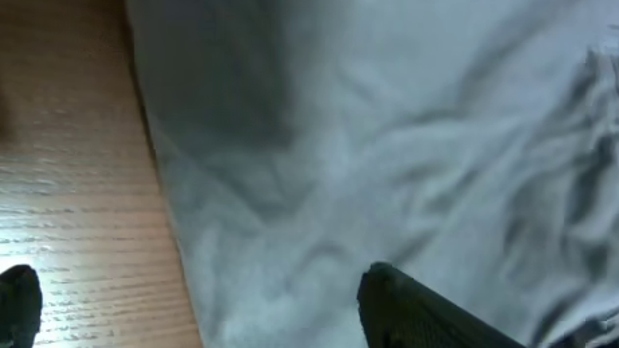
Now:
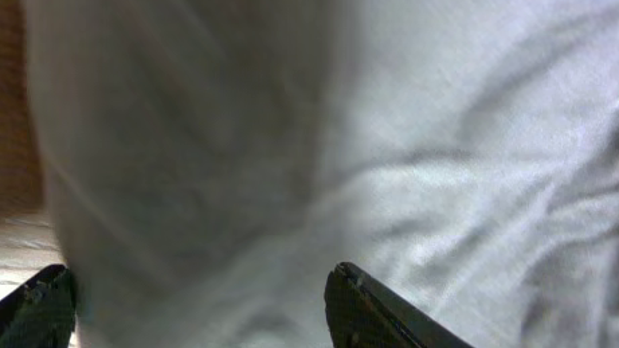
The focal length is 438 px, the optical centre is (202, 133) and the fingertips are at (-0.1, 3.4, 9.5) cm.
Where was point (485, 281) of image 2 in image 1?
[478, 206]
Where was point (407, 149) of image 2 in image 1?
[418, 113]
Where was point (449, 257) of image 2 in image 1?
[452, 190]
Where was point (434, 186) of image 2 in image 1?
[439, 139]
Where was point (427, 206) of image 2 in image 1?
[435, 154]
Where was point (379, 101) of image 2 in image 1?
[397, 76]
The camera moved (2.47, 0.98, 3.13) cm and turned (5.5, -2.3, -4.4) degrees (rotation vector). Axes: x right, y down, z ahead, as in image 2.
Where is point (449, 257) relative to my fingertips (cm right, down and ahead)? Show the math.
Same point in image 1: (452, 190)
Lens distortion: small, but the shift is too small to rely on once the turn is undone
Depth by eye: about 16.0 cm
Right of the camera = (x - centre x) * depth / focal length = (449 - 202) * 16.0 / 438 = 9.0 cm
Down from the camera = (y - centre y) * depth / focal length = (257 - 133) * 16.0 / 438 = 4.5 cm
From the fingertips = (right, down, depth) - fingertips = (9.0, 4.5, 16.0) - (-0.1, 3.4, 9.5) = (9.1, 1.1, 6.5) cm
Between the fingers? no
